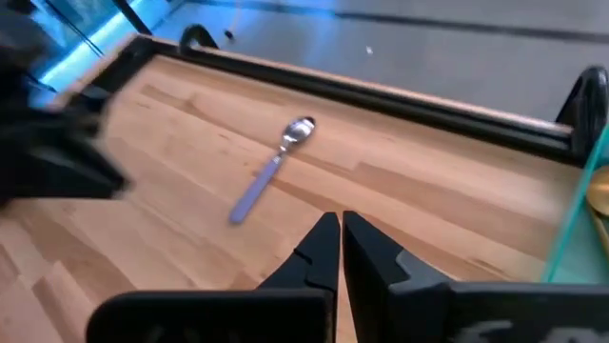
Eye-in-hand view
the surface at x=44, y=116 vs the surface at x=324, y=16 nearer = the surface at x=44, y=116
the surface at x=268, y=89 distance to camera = 467 mm
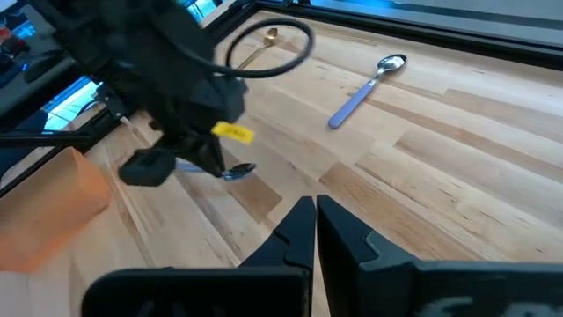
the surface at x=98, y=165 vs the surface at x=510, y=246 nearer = the surface at x=510, y=246
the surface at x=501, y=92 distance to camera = 338 mm
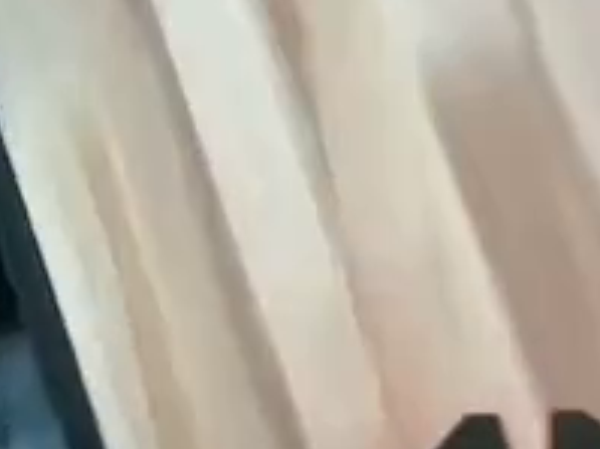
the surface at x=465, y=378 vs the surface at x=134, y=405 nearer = the surface at x=465, y=378
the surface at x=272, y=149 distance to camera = 336 mm
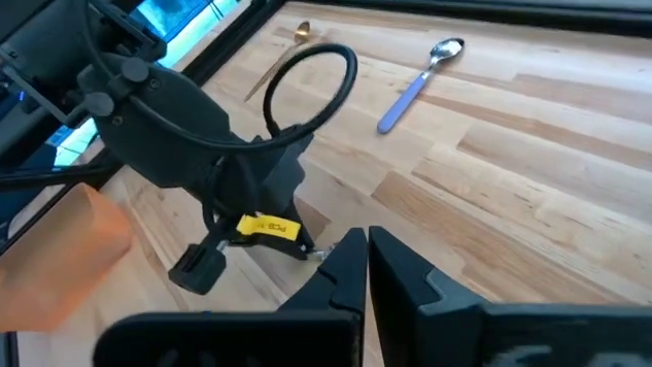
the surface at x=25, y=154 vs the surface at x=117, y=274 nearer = the surface at x=117, y=274
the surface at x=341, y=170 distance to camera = 392 mm
